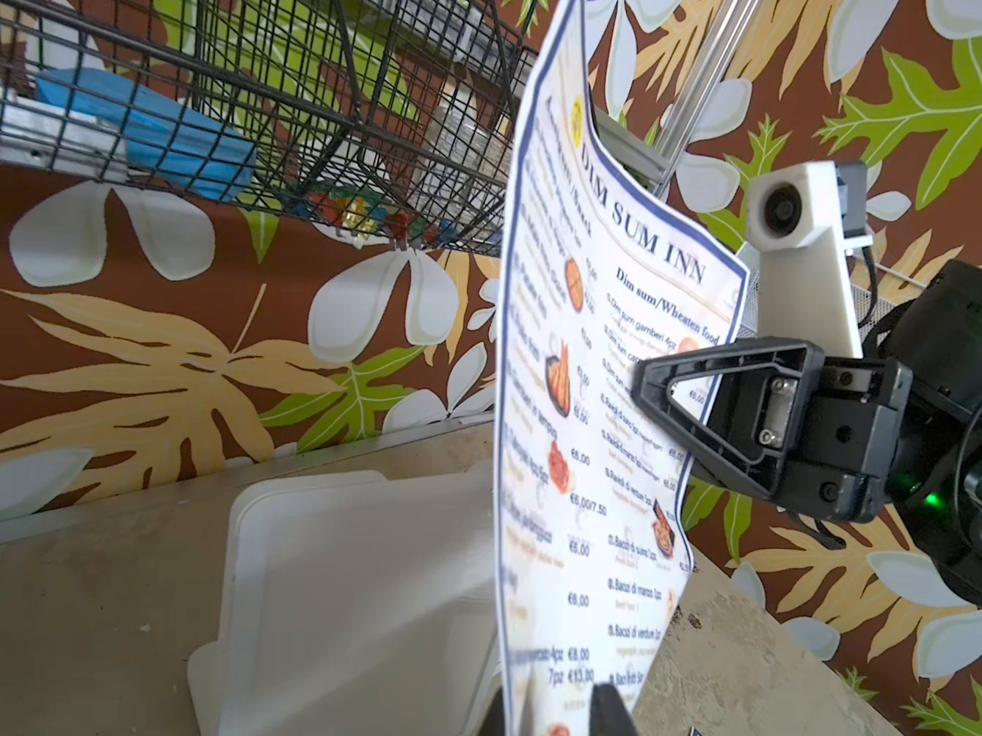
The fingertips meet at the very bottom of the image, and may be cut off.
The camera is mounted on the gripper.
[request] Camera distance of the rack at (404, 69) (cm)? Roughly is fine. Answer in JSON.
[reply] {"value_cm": 37}
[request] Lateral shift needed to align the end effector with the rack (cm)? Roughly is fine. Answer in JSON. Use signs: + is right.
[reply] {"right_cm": -12}
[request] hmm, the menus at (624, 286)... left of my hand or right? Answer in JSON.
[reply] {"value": "right"}
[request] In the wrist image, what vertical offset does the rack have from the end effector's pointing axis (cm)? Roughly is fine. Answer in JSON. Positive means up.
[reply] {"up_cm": 15}
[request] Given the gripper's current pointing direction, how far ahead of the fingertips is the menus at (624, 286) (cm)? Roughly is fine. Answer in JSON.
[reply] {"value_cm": 12}
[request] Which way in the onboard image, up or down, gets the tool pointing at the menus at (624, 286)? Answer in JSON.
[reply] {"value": "up"}
